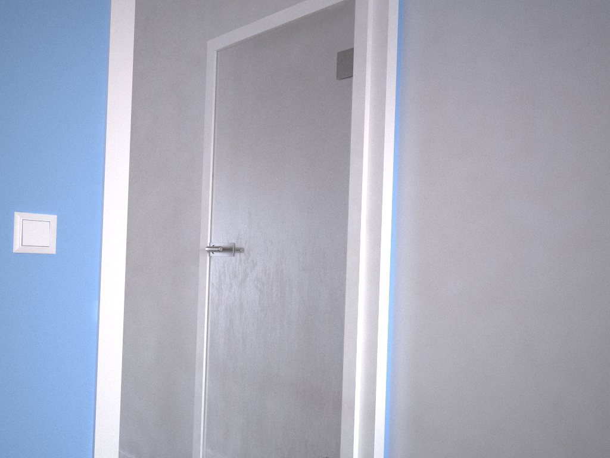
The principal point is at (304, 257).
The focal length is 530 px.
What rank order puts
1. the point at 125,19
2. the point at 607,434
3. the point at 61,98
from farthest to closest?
the point at 607,434, the point at 125,19, the point at 61,98

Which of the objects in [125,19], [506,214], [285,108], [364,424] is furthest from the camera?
[285,108]

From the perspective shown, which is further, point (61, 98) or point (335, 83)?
point (335, 83)

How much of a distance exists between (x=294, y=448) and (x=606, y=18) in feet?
5.73

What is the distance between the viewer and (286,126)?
2.14 m

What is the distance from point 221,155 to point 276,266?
2.04ft

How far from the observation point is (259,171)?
2235mm

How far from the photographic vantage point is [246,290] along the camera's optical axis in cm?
227

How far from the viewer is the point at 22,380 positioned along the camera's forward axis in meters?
1.05

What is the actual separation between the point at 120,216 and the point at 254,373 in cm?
121

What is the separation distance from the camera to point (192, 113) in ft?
9.54

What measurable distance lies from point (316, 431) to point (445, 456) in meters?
0.49

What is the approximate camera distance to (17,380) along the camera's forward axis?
1.04 metres

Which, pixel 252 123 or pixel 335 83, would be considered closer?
pixel 335 83

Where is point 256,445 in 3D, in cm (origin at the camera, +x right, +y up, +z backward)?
(-20, -78, -220)

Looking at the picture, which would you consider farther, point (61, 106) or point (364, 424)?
point (364, 424)

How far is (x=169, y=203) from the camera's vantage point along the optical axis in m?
3.06

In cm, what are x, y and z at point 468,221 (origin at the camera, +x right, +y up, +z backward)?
(52, 12, -169)

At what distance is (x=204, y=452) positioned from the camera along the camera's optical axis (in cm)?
243

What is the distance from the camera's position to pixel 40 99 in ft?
3.49

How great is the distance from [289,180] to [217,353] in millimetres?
856

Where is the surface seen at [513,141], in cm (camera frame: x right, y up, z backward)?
(63, 35, -159)

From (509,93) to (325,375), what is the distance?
1141mm
